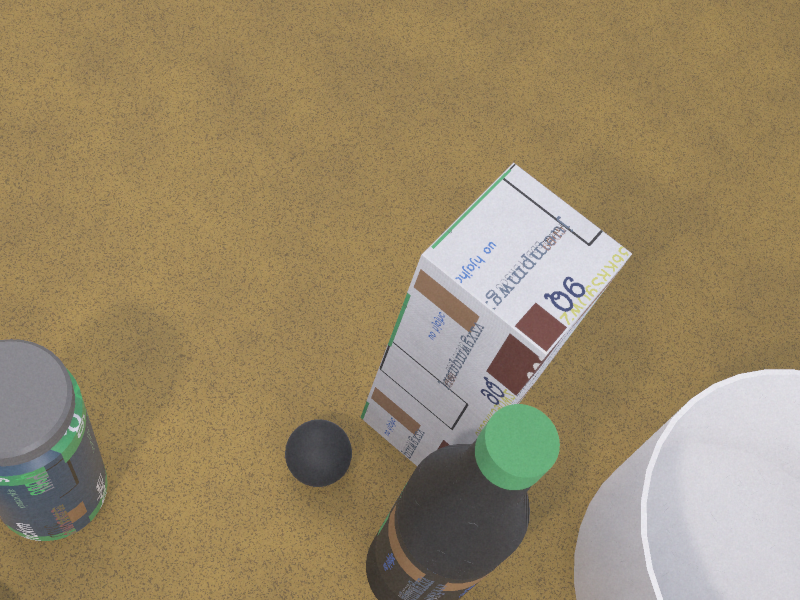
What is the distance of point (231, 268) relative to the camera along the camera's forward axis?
2.148ft

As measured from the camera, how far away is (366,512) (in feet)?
1.953

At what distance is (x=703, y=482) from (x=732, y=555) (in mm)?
48

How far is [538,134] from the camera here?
75.0cm

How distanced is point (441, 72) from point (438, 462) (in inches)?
15.78

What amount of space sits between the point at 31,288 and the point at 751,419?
460 mm

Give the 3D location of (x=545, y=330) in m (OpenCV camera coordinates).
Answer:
(0.064, 0.013, 0.430)

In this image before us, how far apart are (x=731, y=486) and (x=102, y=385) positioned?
40.5 cm

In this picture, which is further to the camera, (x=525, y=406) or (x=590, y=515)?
(x=590, y=515)

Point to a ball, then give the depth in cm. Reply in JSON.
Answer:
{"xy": [318, 453], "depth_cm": 56.7}

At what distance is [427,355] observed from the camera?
0.501 meters

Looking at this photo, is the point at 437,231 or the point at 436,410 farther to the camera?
the point at 437,231

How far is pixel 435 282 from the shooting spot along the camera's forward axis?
446 mm

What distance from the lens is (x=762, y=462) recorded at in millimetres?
650

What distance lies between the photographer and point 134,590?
55.3 cm

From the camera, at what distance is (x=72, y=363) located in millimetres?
607

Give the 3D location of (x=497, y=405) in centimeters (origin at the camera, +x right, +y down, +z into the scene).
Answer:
(4.8, 5.2, 48.7)

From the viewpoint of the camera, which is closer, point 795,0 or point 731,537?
point 731,537

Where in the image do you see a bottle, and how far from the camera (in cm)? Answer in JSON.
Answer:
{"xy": [462, 510], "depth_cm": 42.5}
